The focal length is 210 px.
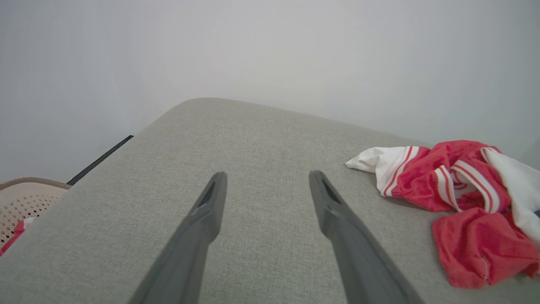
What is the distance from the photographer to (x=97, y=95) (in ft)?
2.23

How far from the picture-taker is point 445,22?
1.519ft

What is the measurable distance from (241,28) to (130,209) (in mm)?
498

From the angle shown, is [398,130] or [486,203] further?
[398,130]

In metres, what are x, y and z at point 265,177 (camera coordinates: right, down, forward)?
(-0.005, 0.042, 0.286)

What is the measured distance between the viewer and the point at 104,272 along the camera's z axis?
18.4 centimetres

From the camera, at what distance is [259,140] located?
35.9cm

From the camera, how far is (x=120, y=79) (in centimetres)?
70.8

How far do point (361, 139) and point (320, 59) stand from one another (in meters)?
0.27

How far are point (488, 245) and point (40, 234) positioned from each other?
0.47 m

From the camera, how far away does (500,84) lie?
515 millimetres

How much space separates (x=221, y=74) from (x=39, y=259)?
21.65 inches

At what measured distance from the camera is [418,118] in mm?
598

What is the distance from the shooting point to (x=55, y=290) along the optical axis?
17.0 cm

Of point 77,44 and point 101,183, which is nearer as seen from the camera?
point 101,183

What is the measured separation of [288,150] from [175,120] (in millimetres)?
228

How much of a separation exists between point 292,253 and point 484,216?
21.3cm

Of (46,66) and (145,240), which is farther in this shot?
(46,66)

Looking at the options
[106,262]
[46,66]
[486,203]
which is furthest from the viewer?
[46,66]

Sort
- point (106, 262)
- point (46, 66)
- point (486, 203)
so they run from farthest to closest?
point (46, 66), point (486, 203), point (106, 262)

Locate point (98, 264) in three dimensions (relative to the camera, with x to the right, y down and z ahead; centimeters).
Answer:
(-16.0, 11.0, 18.9)

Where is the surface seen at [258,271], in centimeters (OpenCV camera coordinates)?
(-1.0, 11.9, 19.8)

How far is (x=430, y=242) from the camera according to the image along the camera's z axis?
0.774ft
